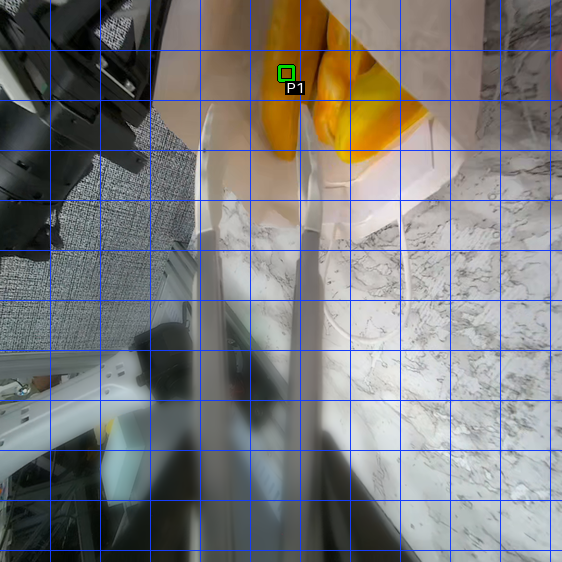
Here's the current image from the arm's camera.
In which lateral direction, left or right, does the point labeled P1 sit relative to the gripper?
Right

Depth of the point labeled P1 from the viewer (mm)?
244mm

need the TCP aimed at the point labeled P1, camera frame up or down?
Up

